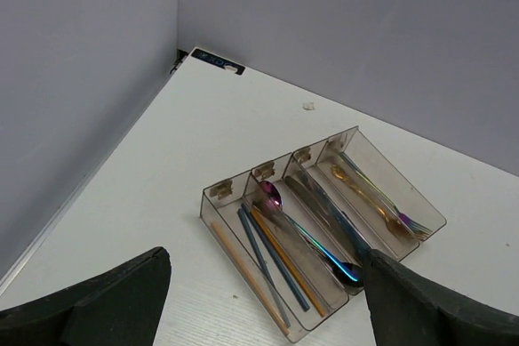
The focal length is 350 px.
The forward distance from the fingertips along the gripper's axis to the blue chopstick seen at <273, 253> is 8 inches.
